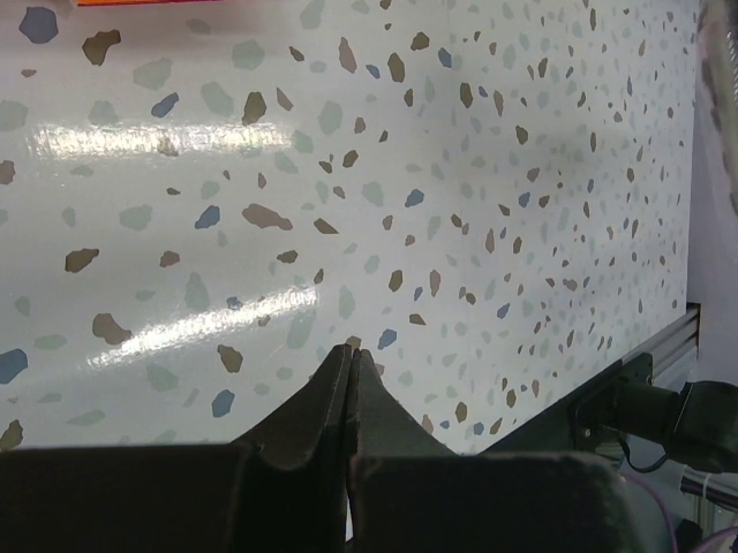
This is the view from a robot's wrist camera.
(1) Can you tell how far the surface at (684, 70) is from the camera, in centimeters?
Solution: 60.0cm
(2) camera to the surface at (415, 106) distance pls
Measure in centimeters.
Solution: 31.6cm
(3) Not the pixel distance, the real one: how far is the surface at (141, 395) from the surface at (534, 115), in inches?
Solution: 14.9in
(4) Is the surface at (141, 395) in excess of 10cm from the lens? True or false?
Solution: True
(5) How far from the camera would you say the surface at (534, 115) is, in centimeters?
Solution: 40.3cm
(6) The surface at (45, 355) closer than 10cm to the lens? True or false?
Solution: False
